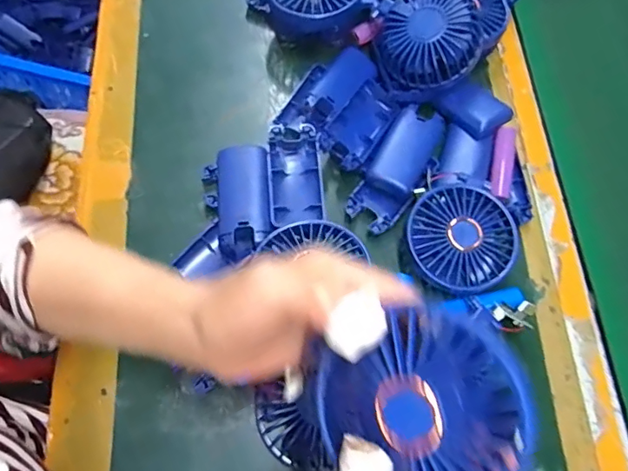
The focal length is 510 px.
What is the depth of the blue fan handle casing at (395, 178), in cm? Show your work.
Edge pixels: (438, 114), (369, 230)
True span ≈ 12.0 cm
Apparent span = √((438 - 369)² + (230 - 114)²) = 135 px
Depth = focal length · true span / apparent span = 510 · 12.0 / 135 = 45.3 cm
